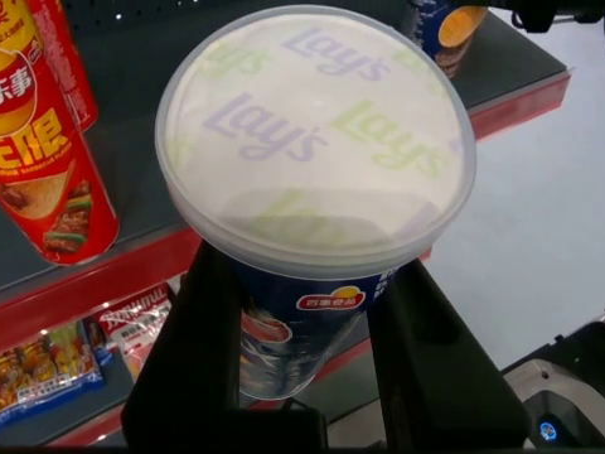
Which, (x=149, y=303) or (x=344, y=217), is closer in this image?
(x=344, y=217)

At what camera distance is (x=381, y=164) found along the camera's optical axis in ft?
0.265

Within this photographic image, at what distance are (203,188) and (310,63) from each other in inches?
1.48

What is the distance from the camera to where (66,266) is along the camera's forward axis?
0.297 metres

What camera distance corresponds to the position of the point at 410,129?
85mm

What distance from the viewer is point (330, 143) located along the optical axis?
0.082 m

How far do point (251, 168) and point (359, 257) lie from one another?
2.6cm

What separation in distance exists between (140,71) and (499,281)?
1386mm

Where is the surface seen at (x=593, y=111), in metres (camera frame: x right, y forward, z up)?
(1.345, 2.021, 0.535)

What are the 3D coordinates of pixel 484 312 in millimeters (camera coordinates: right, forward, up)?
(598, 1397, -282)

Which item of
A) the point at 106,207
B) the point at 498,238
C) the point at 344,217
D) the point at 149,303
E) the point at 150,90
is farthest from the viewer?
the point at 498,238

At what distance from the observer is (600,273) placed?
1554 millimetres

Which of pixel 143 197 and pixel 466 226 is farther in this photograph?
pixel 466 226

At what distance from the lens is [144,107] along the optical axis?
0.407m

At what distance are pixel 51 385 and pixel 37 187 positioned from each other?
1.657 feet

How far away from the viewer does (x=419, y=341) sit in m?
0.087

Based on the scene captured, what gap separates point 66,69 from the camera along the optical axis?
329 mm

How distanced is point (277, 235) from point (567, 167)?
2078 mm

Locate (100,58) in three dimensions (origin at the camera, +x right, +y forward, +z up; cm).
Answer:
(-22.3, 44.0, 18.6)

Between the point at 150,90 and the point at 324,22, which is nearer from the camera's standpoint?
the point at 324,22

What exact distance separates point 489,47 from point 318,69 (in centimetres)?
54.5

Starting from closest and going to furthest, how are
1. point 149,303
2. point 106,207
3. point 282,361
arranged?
1. point 282,361
2. point 106,207
3. point 149,303

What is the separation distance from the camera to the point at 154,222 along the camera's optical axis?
1.092 feet
